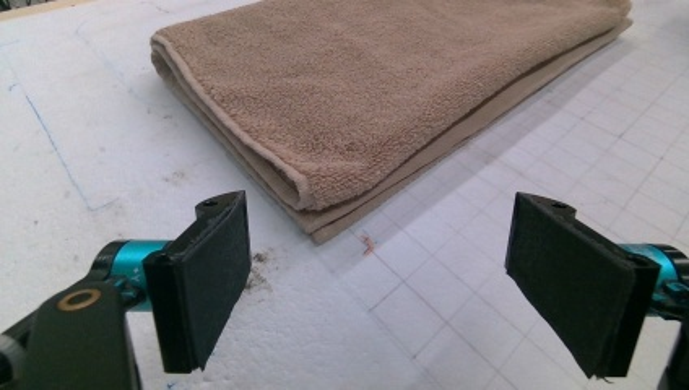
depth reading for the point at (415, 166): 19.0 centimetres
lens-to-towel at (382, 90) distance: 20.3 centimetres
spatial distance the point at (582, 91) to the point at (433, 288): 20.9 centimetres
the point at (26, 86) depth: 23.6 centimetres
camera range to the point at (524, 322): 14.3 centimetres
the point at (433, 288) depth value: 15.1 centimetres
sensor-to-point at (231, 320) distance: 13.9 centimetres
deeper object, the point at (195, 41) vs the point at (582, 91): The point at (582, 91)
